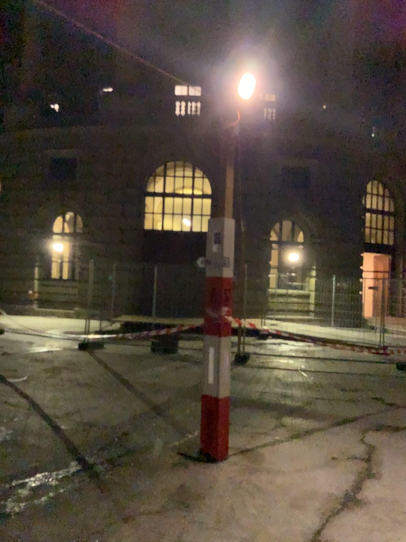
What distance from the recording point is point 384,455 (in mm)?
4051

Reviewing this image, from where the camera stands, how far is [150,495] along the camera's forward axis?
3010 mm

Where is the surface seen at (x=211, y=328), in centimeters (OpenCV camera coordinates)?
(8, 53, 382)

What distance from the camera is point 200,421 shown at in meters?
3.82

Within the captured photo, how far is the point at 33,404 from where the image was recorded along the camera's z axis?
4.86 metres

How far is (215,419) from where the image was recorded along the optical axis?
3.76 m

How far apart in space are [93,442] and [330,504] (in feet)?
6.57

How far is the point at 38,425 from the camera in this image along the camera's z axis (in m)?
4.22

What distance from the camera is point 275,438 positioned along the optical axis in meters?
4.39

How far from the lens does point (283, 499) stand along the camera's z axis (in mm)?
3049

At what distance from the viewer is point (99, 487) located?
10.1ft

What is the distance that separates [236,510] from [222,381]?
1.13 metres

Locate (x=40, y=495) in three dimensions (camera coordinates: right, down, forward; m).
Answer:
(-1.04, 1.47, 2.91)

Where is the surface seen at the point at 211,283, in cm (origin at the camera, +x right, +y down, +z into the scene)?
(8, 16, 379)
